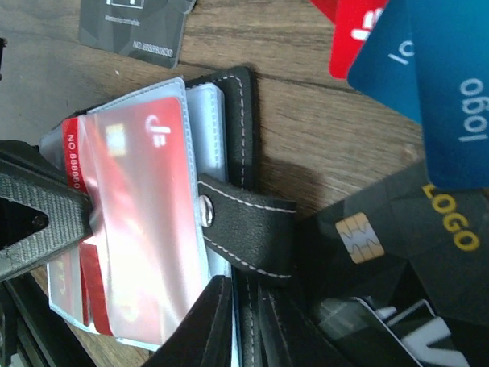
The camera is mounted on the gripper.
(1) Between the blue card at pixel column 383, row 72 and the image centre, which has the larger pixel x-coordinate, the object or the centre?
Solution: The object
(2) Would a gripper nudging the red card at pixel column 362, row 5 straight to the image's closest side edge push it right or left?
Solution: Right
(3) Calling sorted(objects, key=lambda o: o.y) on pixel coordinates with y pointing down, which is first, the blue card at pixel column 383, row 72 or the red card at pixel column 362, row 5?
Solution: The red card
